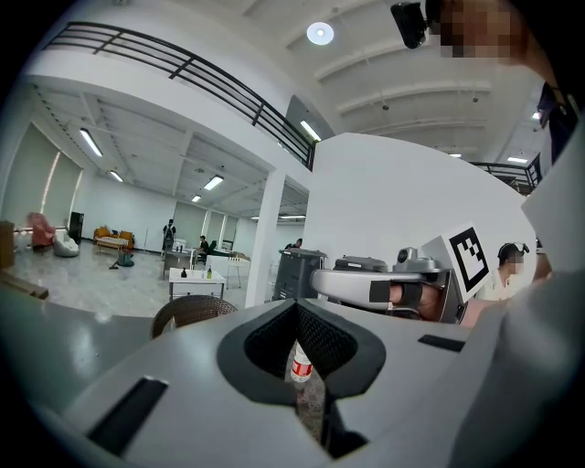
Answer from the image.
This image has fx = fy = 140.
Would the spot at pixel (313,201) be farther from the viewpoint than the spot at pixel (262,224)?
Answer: Yes
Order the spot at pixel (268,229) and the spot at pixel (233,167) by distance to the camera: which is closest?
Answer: spot at pixel (268,229)
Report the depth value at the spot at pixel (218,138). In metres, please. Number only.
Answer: 1.47
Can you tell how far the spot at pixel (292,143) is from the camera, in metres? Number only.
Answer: 2.60
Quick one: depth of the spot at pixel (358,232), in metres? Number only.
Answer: 2.02
